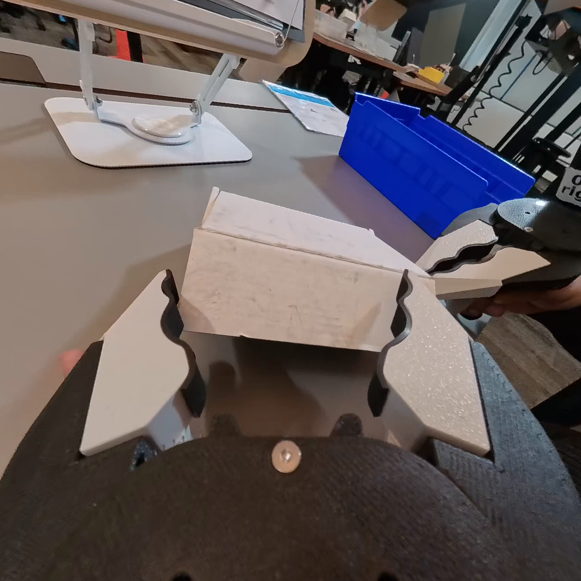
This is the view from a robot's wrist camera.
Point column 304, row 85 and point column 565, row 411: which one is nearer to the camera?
point column 565, row 411
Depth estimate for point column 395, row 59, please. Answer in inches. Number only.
130.9
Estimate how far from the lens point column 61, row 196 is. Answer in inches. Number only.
8.9
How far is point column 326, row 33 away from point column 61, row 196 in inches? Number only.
104.4
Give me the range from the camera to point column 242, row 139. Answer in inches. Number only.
16.3
